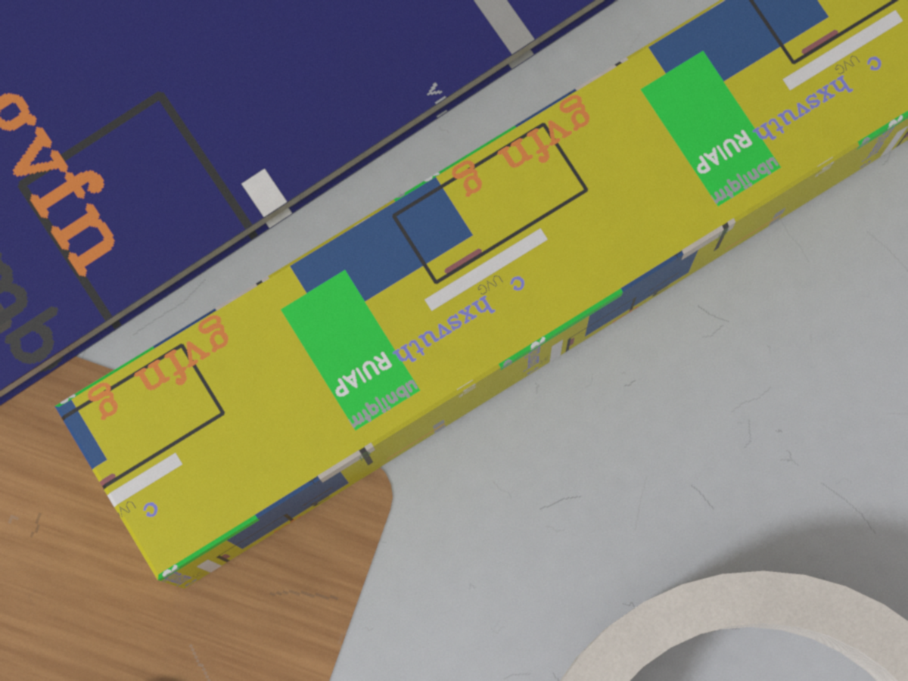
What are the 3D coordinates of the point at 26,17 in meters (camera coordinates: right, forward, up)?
(-0.095, 0.461, 0.072)

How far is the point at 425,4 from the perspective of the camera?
1.505 ft

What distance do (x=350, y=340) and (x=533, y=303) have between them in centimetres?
3.8

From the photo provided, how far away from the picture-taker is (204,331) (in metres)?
0.422

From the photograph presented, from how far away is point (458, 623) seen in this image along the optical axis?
448 millimetres

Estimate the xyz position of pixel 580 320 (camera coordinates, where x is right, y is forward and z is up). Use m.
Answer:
(0.026, 0.425, 0.004)

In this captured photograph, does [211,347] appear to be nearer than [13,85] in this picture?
Yes

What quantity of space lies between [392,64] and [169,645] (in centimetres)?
13.5

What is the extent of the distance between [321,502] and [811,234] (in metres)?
0.123

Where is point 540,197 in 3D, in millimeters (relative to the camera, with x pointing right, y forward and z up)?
(18, 425, 29)

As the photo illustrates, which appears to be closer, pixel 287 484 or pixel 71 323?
pixel 287 484

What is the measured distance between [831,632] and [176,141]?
0.175 m

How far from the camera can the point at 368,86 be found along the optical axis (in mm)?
456

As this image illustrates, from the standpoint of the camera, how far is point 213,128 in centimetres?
45.5

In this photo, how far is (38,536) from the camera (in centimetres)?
45.3

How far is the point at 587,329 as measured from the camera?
1.454ft

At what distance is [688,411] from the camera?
0.455 meters

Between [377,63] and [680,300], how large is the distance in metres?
0.085

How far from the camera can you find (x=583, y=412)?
455mm

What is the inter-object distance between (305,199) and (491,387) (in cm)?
6.3
